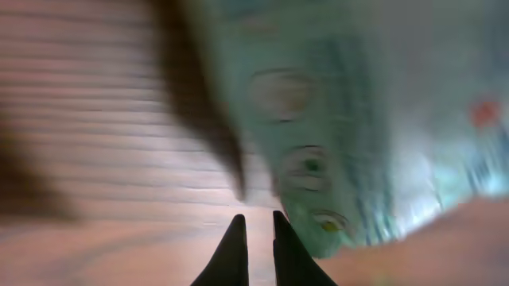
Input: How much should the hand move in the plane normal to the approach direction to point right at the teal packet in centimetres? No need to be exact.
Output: I'd say 3 cm right and 5 cm up.
